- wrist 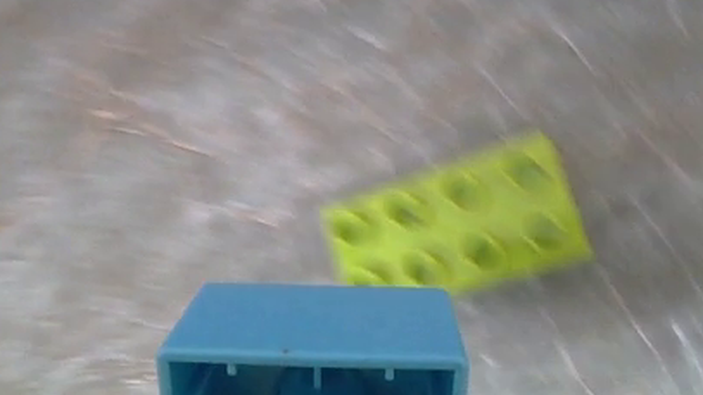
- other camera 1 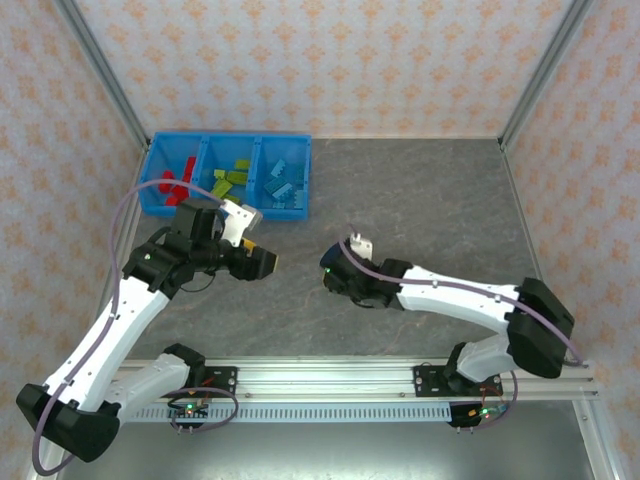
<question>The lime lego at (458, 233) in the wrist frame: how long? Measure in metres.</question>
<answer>0.065m</answer>
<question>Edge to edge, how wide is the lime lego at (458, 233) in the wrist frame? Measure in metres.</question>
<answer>0.033m</answer>
